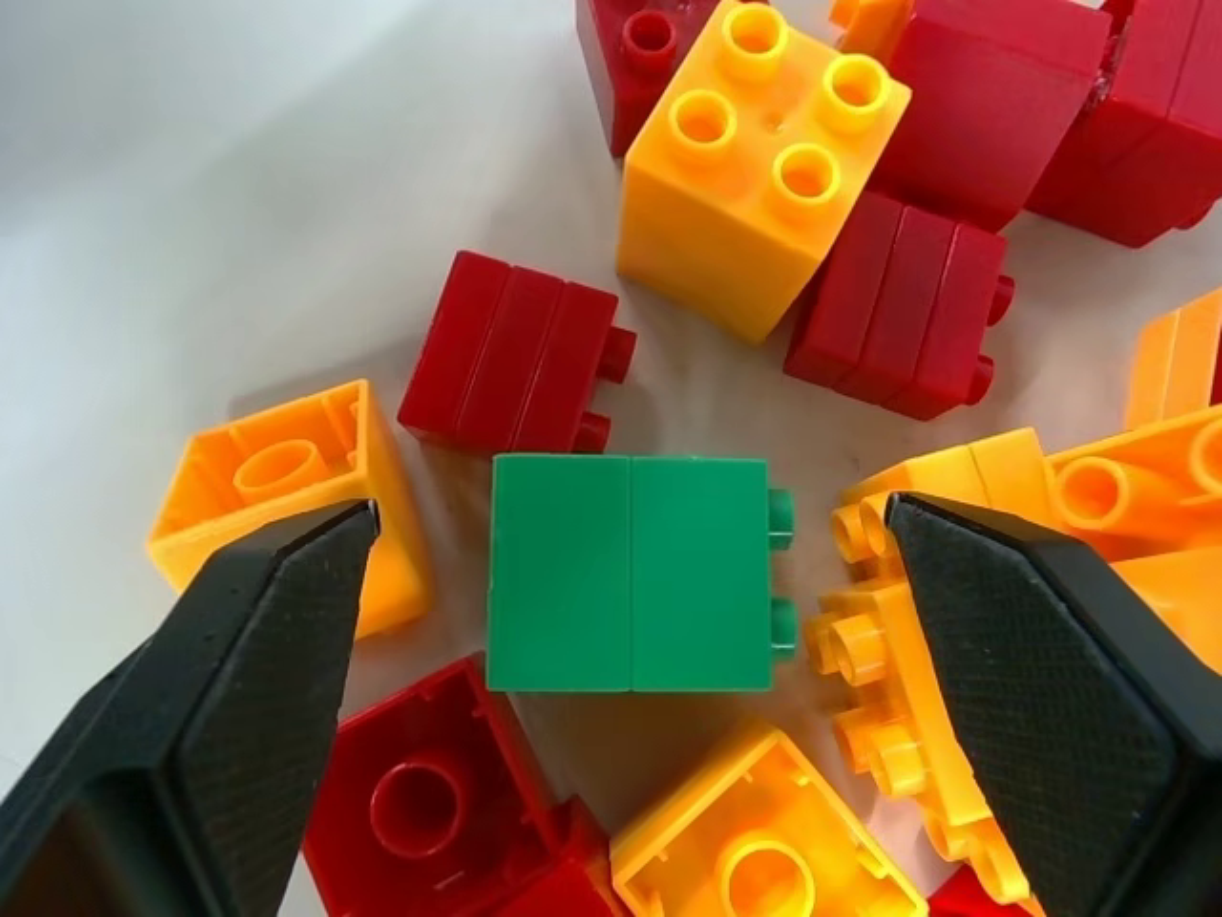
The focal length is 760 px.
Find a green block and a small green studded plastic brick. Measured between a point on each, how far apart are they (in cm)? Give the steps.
Green block: at (558, 583), depth ≈ 10.0 cm
Small green studded plastic brick: at (631, 562), depth ≈ 10.1 cm
Offset in the image plane ≈ 1.0 cm
Depth offset = 10.1 − 10.0 = 0.1 cm
Total distance = √(offset in the image plane² + depth offset²) = √(1.0² + 0.1²) = 1.0 cm
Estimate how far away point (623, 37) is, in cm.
12.4
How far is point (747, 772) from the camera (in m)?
0.103
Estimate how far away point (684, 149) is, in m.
0.104
